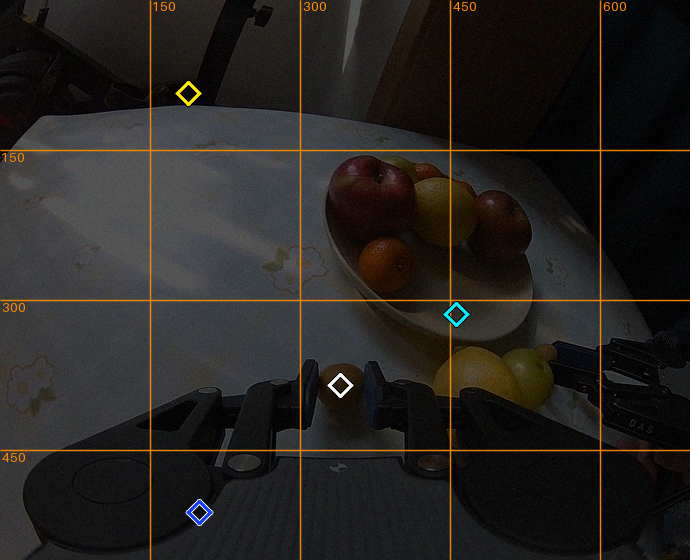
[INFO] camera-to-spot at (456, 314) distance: 9.5in
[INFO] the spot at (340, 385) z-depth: 5.8in
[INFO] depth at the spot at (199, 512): 1.7in
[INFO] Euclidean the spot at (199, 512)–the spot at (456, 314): 9.1in
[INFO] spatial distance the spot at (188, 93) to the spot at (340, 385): 29.5in
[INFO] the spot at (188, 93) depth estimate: 22.9in
